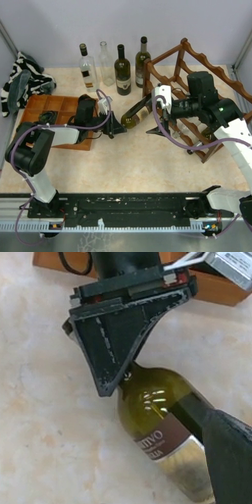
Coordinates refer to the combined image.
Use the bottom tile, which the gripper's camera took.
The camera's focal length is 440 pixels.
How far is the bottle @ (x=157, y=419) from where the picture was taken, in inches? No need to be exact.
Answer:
The depth is 15 in.
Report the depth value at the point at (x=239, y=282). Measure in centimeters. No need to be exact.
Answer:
Depth: 34 cm.
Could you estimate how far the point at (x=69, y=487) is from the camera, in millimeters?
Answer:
About 443 mm.
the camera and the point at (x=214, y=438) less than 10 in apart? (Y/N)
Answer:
Y
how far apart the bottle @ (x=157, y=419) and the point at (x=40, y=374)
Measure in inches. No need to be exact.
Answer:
Estimated: 6 in.
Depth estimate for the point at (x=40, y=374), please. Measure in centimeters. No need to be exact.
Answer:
The point at (x=40, y=374) sits about 47 cm away.
